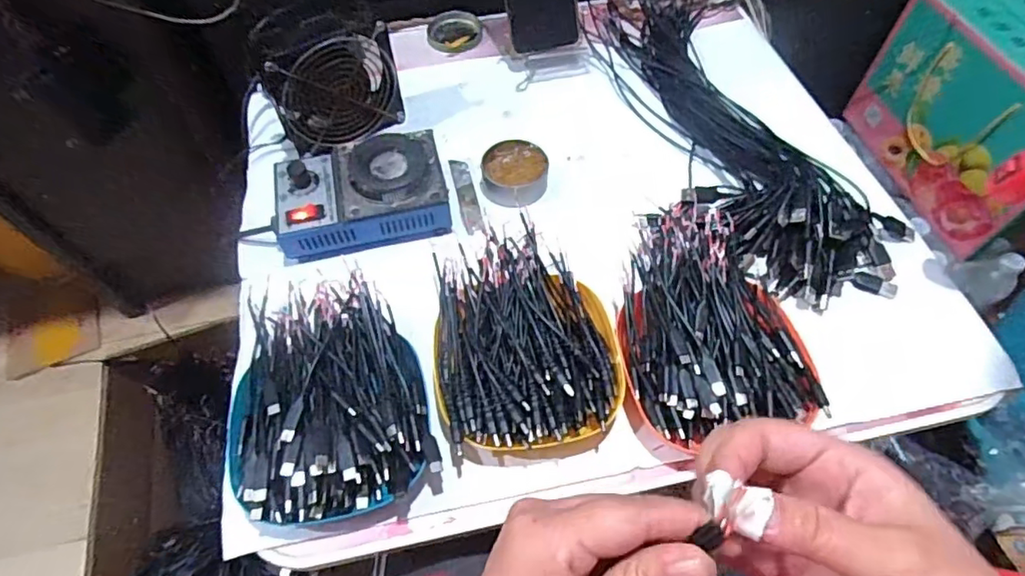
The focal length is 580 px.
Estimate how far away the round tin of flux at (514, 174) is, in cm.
57.0
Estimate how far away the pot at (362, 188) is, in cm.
53.5
